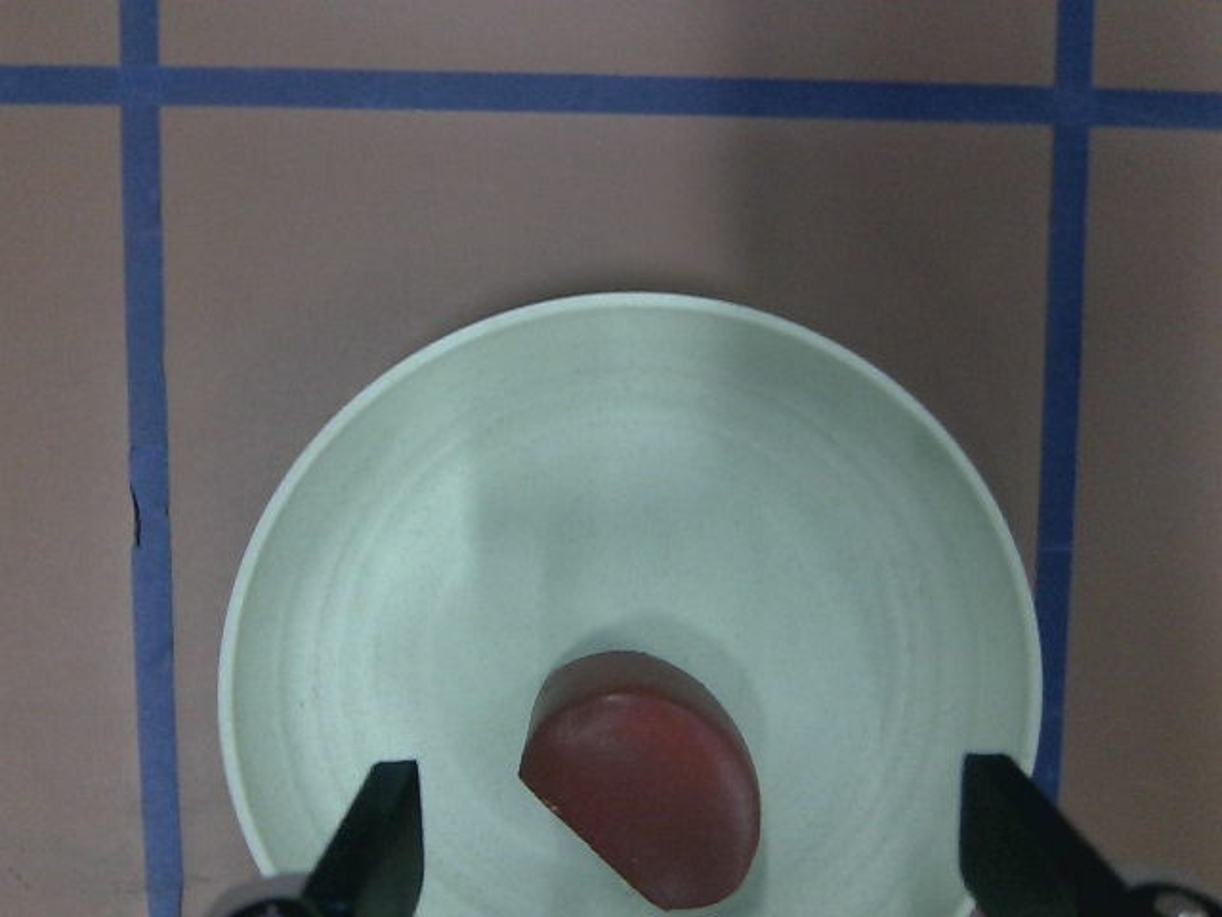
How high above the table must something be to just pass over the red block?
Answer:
It reaches 42 millimetres.
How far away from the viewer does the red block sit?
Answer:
Roughly 200 millimetres.
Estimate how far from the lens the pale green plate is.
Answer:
Maybe 234 millimetres.
